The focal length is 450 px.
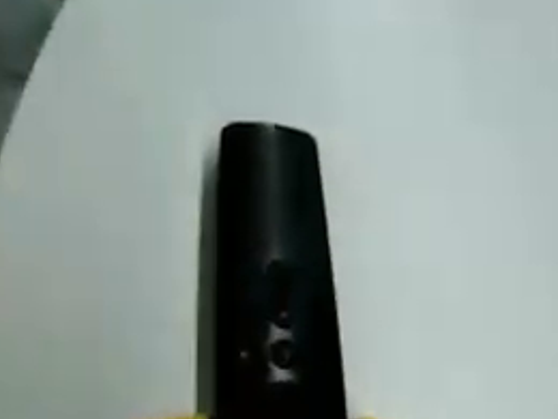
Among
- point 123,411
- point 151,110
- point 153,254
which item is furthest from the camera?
point 151,110

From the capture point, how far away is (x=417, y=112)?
188mm

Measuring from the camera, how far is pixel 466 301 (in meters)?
0.144

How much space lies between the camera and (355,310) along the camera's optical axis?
142mm

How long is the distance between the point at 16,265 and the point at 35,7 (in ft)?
0.520

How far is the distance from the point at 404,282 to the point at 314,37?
130mm

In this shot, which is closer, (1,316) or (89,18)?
(1,316)

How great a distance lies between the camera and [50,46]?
0.209m

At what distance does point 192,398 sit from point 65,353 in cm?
4.4

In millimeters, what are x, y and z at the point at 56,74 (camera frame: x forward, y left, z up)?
(197, 109, 66)

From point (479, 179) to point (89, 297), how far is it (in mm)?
153

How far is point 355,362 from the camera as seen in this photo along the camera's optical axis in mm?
133

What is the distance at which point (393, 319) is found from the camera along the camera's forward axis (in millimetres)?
141

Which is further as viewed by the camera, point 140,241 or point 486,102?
point 486,102

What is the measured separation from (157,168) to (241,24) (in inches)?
3.79

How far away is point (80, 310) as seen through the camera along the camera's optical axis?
13.8 cm

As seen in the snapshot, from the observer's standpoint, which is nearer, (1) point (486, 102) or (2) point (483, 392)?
(2) point (483, 392)

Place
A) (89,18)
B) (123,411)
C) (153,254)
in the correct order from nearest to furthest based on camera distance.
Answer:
(123,411)
(153,254)
(89,18)

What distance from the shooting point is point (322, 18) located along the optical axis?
223 millimetres

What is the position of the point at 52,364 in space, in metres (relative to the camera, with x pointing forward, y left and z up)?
(0.128, 0.073, -0.050)

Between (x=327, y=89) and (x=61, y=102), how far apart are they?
0.397 feet

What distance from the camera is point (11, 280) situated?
0.141m

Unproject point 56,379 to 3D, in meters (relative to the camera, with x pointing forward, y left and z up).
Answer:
(0.125, 0.070, -0.054)
